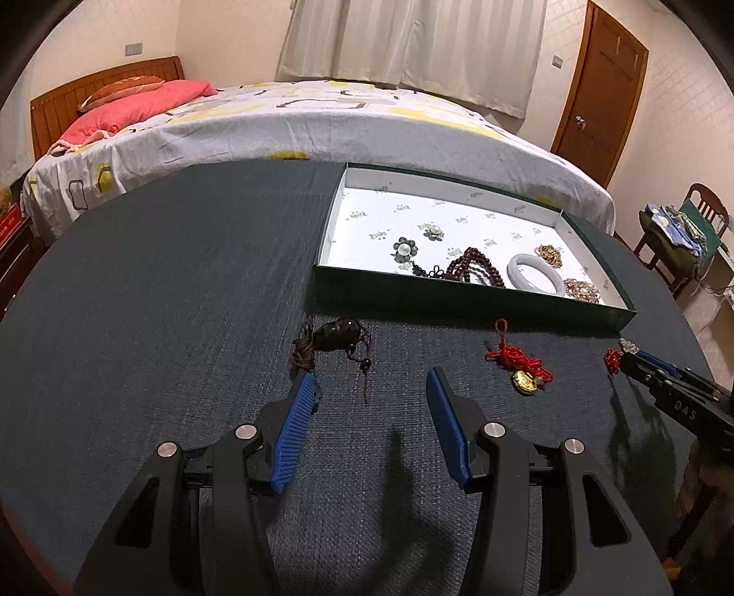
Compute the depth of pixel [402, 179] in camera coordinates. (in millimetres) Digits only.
332
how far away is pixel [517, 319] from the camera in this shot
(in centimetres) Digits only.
20.9
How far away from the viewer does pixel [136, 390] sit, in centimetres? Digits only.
13.3
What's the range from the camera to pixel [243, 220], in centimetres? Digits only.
27.8
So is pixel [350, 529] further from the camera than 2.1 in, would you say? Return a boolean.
True
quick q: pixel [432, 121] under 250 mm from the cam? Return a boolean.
False
